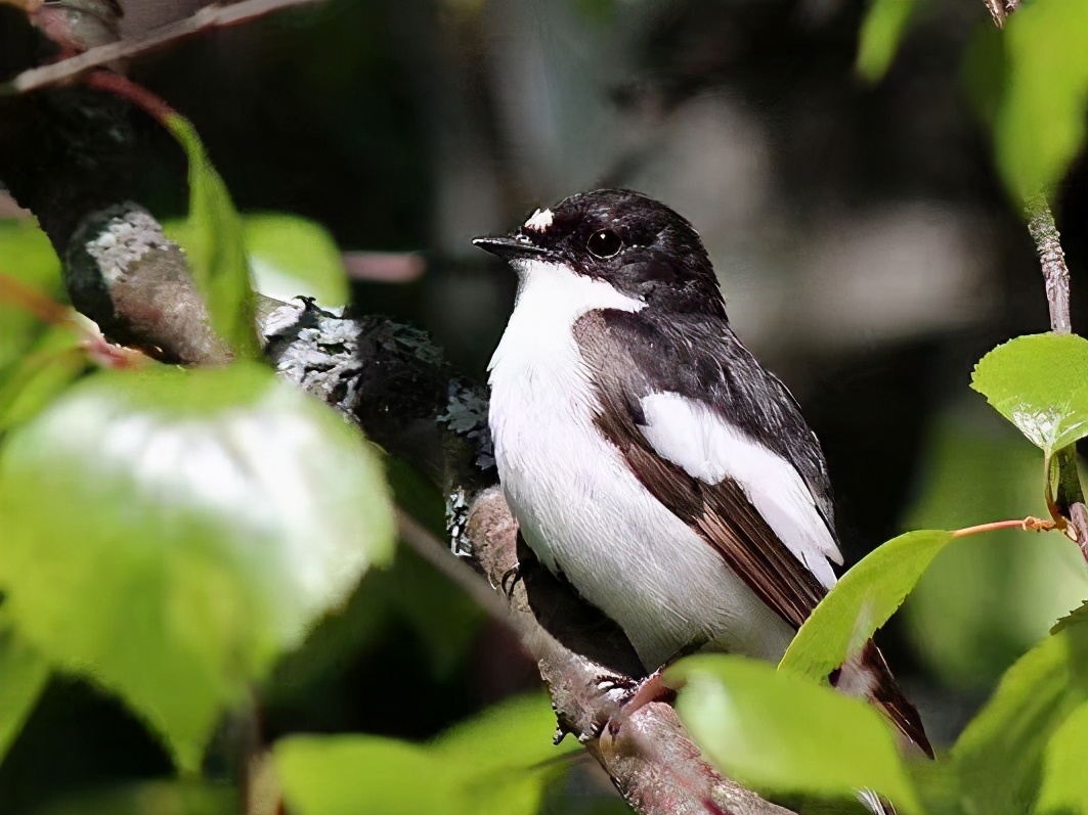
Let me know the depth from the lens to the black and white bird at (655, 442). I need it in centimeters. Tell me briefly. About 33.1 centimeters from the camera.
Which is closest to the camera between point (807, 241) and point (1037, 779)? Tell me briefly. Point (1037, 779), by the look of it.
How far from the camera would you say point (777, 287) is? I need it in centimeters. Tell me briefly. That's 37.5 centimeters.
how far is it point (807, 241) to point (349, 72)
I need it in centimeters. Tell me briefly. About 8.8 centimeters, straight-line.
